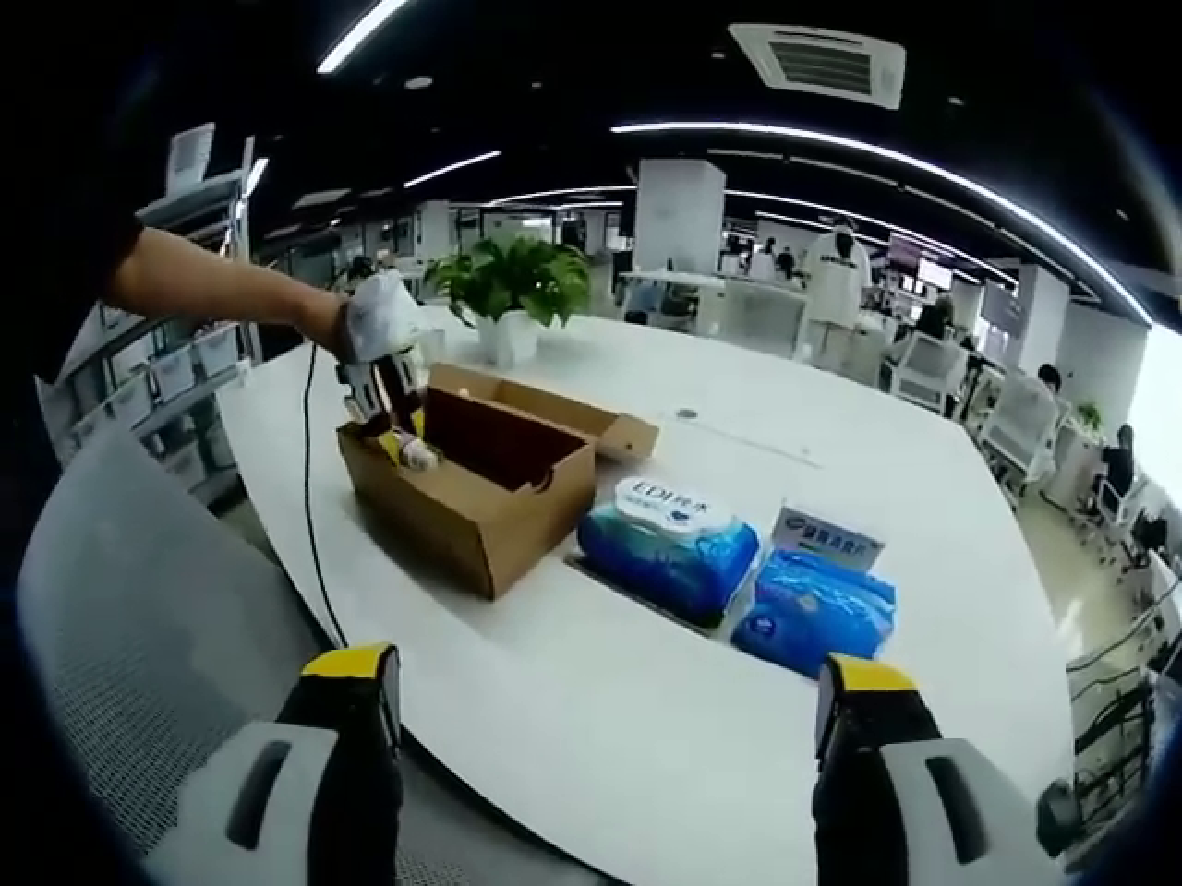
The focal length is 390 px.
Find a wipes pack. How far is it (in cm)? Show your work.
Pixel: (667, 543)
Opposite edges: (598, 508), (742, 583)
Size in pixels = √((742 - 598)² + (583 - 508)²) = 162 px
Actual size ≈ 14.0 cm
Depth = focal length × actual size / size in pixels = 390 × 14.0 / 162 = 33.7 cm
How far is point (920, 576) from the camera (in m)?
0.339
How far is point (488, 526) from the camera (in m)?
0.282
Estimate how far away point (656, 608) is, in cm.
32.3
